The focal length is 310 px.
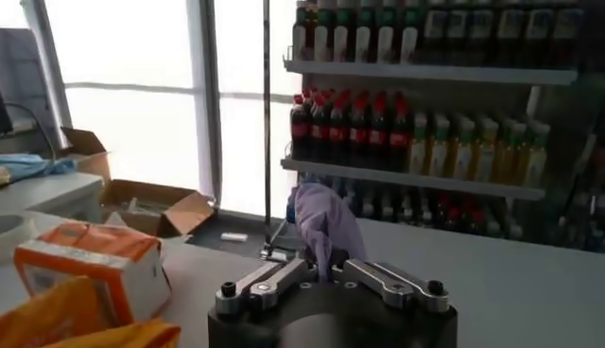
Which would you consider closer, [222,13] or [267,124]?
[267,124]

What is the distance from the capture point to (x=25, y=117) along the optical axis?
7.159 ft

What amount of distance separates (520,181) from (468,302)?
775 mm

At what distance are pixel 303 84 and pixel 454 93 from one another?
0.647 metres

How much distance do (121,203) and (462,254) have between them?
7.533ft

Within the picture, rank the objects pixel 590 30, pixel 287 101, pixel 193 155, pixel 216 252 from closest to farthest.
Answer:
pixel 216 252, pixel 590 30, pixel 287 101, pixel 193 155

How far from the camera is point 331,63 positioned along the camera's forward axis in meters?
1.050

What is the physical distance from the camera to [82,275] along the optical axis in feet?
1.093

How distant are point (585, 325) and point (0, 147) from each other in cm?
296.4

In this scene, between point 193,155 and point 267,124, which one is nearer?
point 267,124

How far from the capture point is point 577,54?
900mm

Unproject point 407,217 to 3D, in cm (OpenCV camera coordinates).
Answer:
(38.3, 14.1, 113.0)

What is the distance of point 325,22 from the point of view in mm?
1046

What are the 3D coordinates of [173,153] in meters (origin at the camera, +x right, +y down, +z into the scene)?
(-0.867, -0.171, 2.091)

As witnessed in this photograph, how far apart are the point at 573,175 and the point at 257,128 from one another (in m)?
1.466

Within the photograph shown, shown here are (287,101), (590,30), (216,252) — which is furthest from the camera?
(287,101)

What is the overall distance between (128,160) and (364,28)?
75.56 inches

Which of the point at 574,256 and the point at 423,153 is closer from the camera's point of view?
the point at 574,256

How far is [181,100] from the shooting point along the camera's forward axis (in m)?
1.948

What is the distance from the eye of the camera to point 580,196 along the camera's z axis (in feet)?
2.882

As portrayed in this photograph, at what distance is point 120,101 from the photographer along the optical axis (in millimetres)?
2077

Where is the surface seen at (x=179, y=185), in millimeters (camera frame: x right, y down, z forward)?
(-859, 47, 2167)

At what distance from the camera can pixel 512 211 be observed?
123.6 cm
